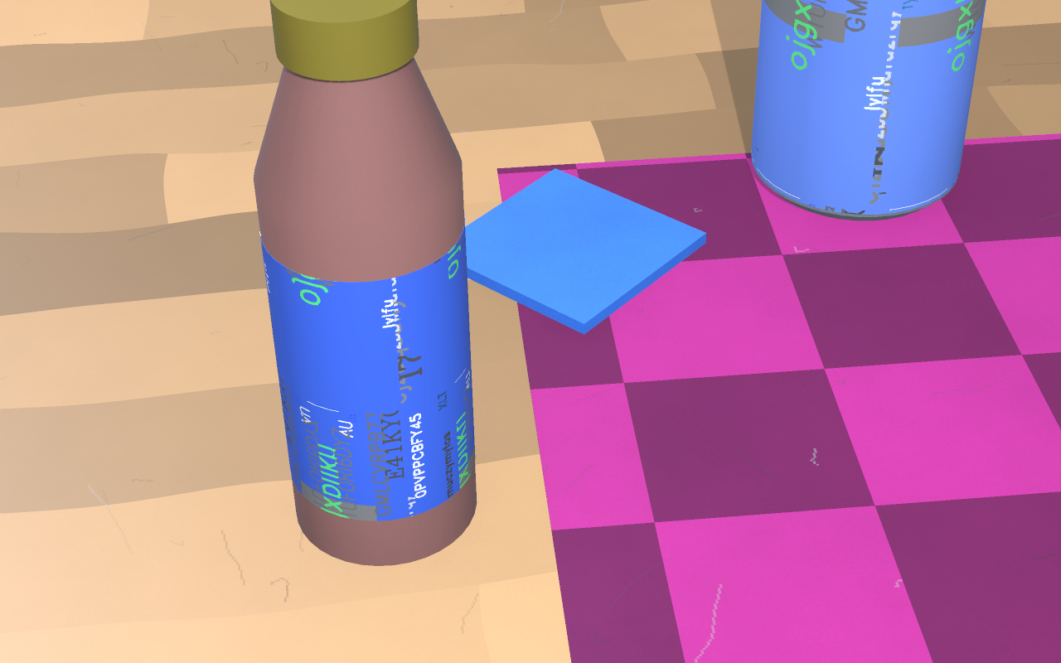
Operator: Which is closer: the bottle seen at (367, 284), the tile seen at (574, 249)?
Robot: the bottle
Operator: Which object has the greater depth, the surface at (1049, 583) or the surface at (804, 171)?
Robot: the surface at (804, 171)
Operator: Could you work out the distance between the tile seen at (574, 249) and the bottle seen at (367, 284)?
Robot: 15.9 cm
